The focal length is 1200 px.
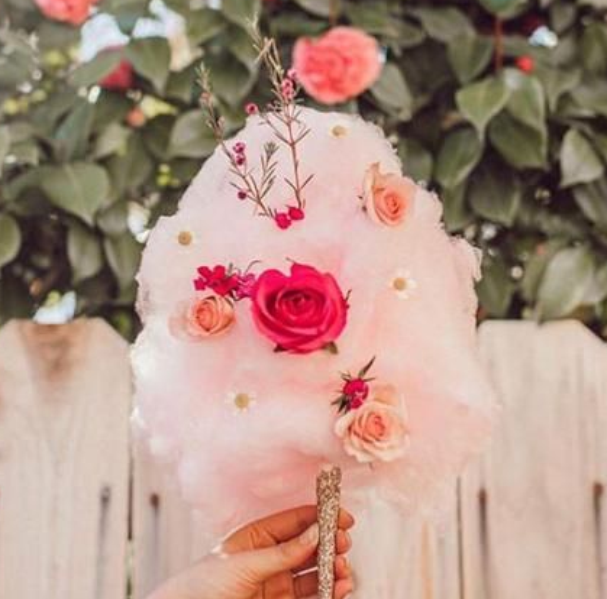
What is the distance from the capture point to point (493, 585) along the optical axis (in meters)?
1.40

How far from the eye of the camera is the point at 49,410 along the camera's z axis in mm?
1447

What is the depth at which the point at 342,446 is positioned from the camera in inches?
35.2

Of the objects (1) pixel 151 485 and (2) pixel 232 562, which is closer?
(2) pixel 232 562

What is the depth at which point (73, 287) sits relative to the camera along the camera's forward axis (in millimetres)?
1599

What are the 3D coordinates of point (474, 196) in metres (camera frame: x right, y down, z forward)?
(0.22, -0.13, 1.56)

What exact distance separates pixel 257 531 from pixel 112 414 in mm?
490

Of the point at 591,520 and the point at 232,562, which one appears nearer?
the point at 232,562

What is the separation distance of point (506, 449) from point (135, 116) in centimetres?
69

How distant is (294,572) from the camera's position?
1058 mm

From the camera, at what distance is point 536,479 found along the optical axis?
143cm

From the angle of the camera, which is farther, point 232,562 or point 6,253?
point 6,253

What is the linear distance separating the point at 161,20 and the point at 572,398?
74cm

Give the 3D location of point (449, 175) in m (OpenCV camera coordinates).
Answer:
(0.19, -0.16, 1.53)

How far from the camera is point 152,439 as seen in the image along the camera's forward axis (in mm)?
973

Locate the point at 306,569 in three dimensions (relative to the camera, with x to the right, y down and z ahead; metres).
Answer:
(0.00, 0.23, 1.05)

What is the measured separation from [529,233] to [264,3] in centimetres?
48

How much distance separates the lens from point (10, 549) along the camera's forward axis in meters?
1.40

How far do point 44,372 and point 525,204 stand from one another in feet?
2.17

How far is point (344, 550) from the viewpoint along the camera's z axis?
1008 millimetres

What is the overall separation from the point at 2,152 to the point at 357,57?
1.47 feet
